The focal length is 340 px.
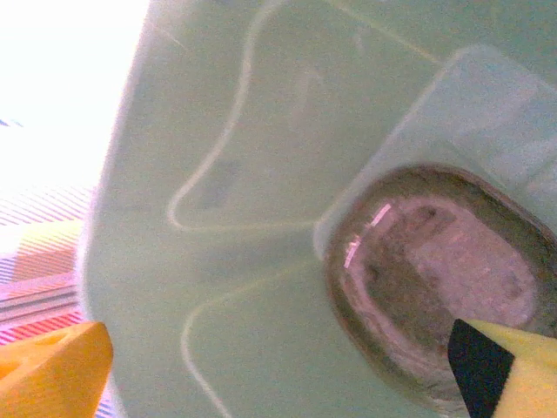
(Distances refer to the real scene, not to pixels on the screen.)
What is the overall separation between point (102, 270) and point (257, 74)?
0.135m

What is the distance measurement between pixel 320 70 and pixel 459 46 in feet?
0.337

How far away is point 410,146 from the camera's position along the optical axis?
24.7 cm

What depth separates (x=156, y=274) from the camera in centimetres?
20.8

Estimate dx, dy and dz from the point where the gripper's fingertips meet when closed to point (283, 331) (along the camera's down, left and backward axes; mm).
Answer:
(49, -5, -145)

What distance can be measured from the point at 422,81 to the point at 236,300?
19.3 cm

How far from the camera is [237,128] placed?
0.564 feet

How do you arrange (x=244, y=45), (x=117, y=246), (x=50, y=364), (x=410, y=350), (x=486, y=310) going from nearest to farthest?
(x=50, y=364), (x=244, y=45), (x=117, y=246), (x=486, y=310), (x=410, y=350)

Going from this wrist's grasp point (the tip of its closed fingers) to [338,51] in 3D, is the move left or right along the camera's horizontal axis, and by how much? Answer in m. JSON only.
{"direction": "right", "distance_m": 0.030}

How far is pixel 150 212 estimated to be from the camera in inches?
7.31

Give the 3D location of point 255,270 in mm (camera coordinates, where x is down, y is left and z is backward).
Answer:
(46, 14, -259)

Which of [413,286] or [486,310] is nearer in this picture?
[486,310]

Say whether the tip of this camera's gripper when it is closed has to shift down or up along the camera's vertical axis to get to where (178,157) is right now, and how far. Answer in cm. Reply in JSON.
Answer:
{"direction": "up", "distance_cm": 6.1}

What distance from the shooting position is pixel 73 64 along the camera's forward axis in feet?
0.952

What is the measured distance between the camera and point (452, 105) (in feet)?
0.739

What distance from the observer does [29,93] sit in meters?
0.295

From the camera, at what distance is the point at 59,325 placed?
0.630m

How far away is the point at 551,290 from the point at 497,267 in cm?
2.9

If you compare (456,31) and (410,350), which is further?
(410,350)

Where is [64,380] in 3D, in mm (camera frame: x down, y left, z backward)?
(37, 46, -74)

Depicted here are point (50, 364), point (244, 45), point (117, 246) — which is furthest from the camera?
point (117, 246)

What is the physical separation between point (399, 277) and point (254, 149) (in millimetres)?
143

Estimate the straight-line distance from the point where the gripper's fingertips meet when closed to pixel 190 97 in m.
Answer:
0.106

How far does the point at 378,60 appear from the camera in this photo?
188mm

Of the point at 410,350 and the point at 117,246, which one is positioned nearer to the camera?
the point at 117,246

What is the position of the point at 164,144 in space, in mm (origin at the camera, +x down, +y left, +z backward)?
(-31, 51, -158)
